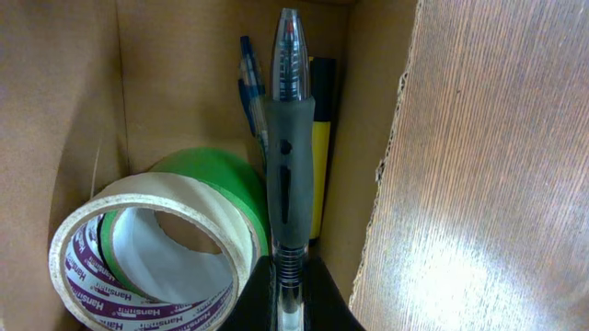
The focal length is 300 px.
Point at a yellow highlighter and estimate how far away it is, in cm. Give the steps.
Pixel: (322, 68)
Edge pixels: (322, 58), (322, 212)
Span in the image = 212 - 58 = 154 px
Real span ≈ 9.1 cm
Distance from the camera = focal length × real span / span in the image = 300 × 9.1 / 154 = 17.7 cm
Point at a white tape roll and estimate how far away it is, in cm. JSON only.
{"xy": [109, 308], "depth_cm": 15.6}
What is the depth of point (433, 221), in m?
0.219
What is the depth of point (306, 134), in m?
0.076
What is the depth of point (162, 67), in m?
0.176
